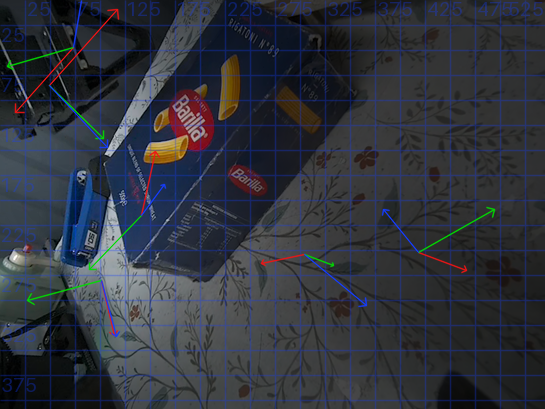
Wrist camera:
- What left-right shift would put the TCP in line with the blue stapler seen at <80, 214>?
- 255 millimeters to the left, more or less.
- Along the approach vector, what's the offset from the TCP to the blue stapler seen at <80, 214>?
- I'd say 335 millimeters.
